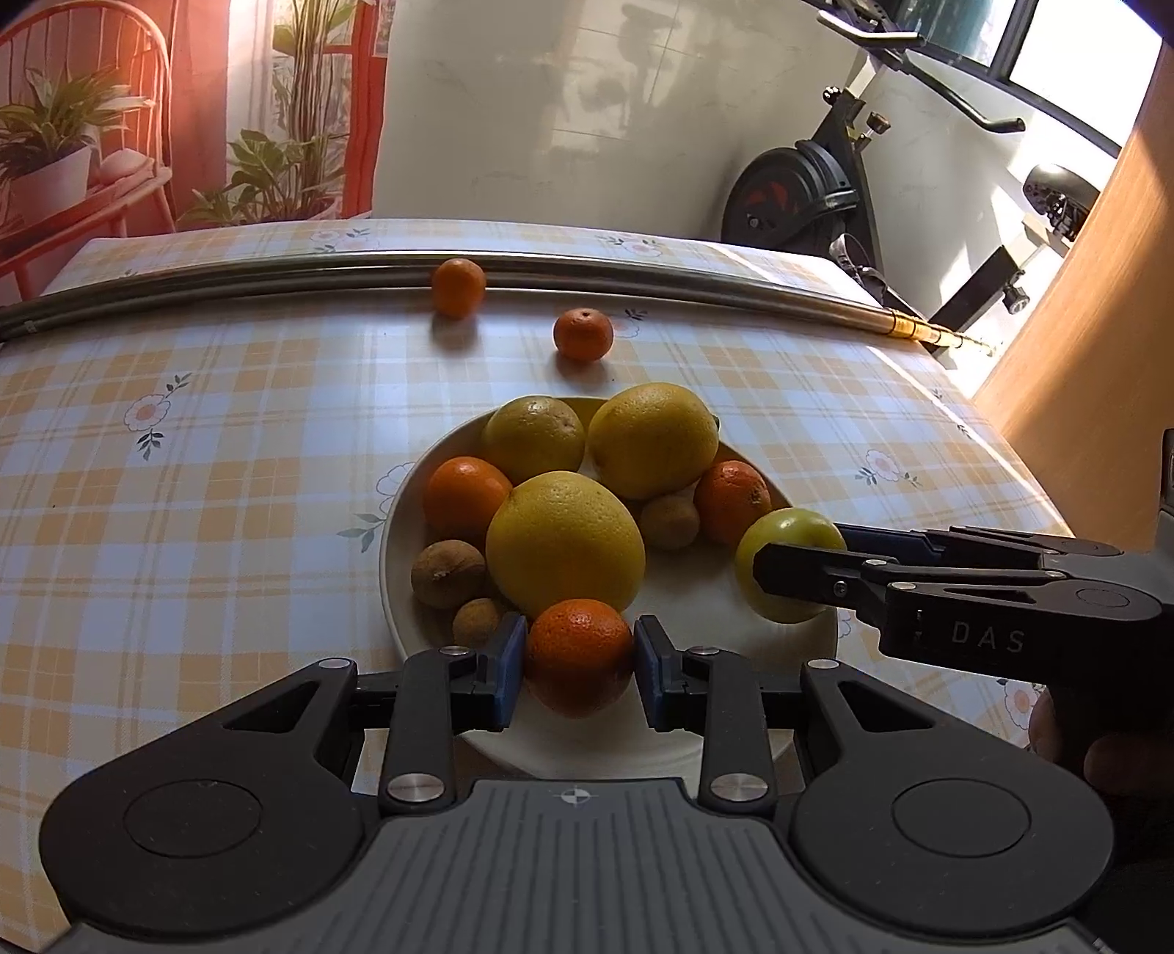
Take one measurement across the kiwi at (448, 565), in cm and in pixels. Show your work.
Physical size ≈ 2.6 cm
Edge pixels: (448, 540), (448, 608)
Size in the image = 608 - 540 = 68 px
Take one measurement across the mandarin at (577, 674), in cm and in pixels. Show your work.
Physical size ≈ 3.1 cm
Edge pixels: (574, 718), (584, 599)
Size in the image = √((584 - 574)² + (718 - 599)²) = 119 px
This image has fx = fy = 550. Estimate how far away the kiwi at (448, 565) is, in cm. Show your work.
Depth = focal length · physical size / size in the image = 550 · 2.6 / 68 = 21.0 cm
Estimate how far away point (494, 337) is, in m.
0.347
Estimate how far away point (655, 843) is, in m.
0.052
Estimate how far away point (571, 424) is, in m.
0.239
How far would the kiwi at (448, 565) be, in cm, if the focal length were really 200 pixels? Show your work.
Depth = focal length · physical size / size in the image = 200 · 2.6 / 68 = 7.6 cm
